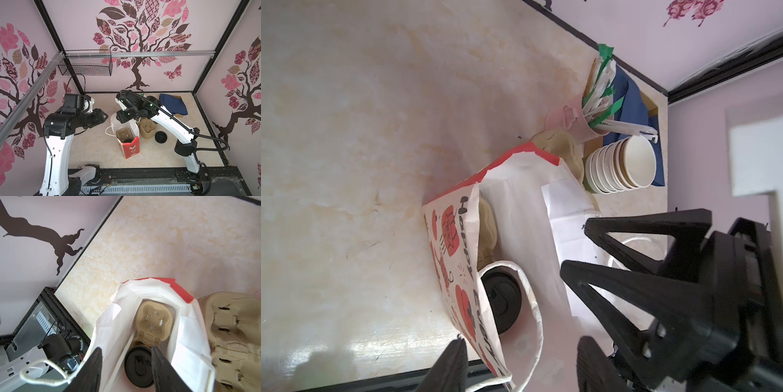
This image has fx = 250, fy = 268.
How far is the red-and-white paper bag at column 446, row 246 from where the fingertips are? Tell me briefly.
About 18.9 centimeters straight-line.
